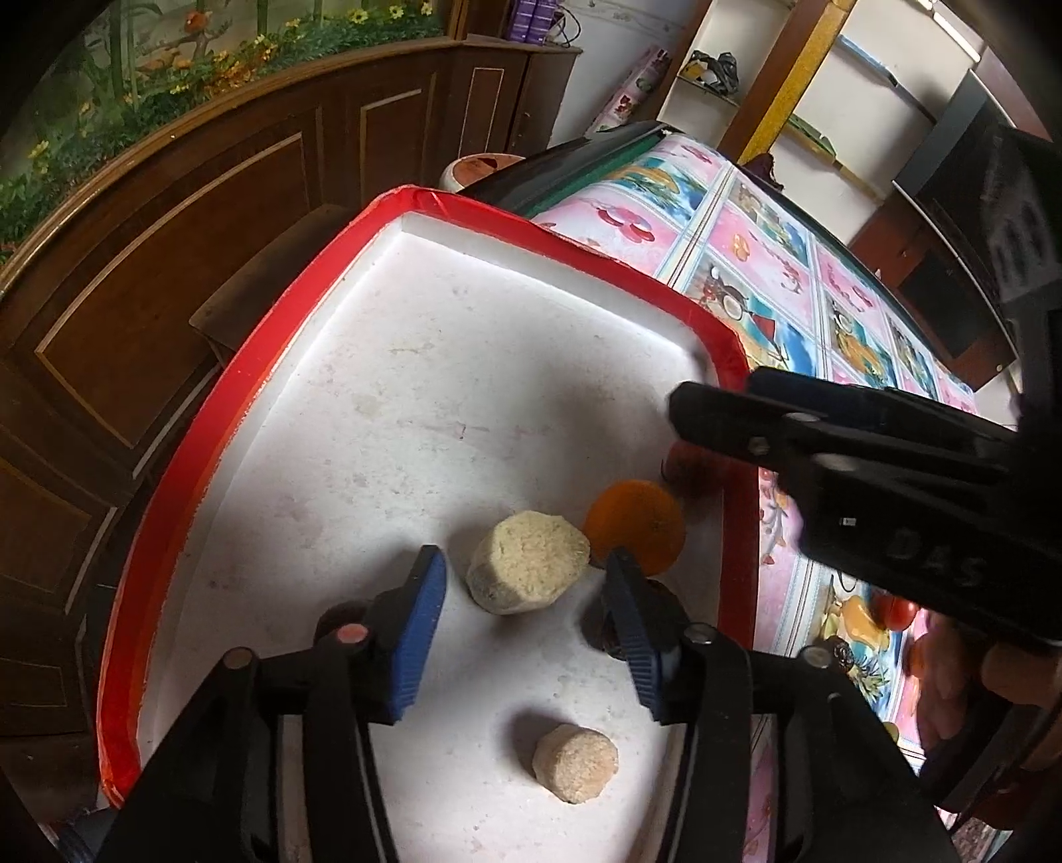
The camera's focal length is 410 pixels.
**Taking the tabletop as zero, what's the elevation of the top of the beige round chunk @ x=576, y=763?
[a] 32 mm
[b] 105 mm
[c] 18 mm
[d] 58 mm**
a

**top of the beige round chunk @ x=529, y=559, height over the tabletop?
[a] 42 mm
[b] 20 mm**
a

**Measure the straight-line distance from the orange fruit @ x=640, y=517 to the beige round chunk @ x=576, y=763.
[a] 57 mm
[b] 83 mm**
b

